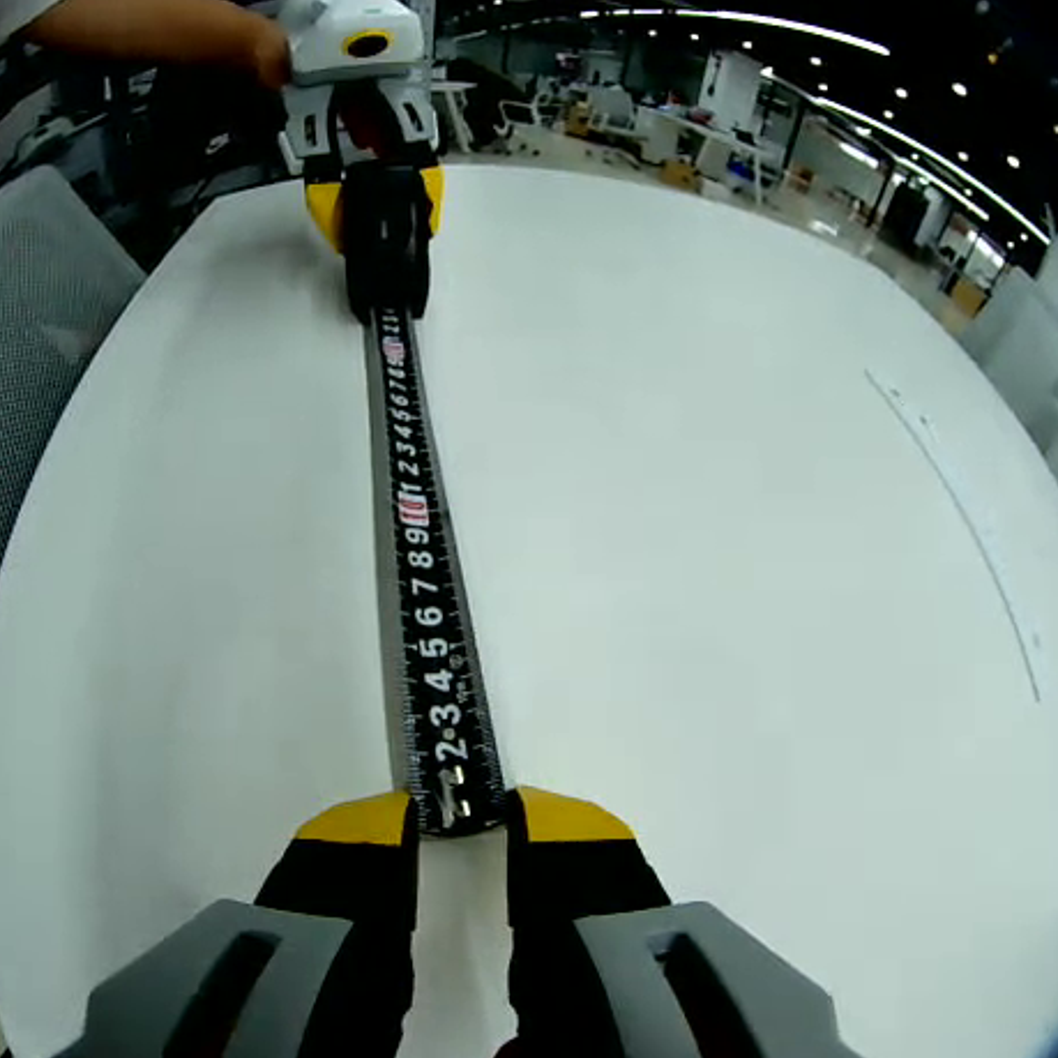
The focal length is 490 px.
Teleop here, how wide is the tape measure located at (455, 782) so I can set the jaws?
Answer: 1.0 in.
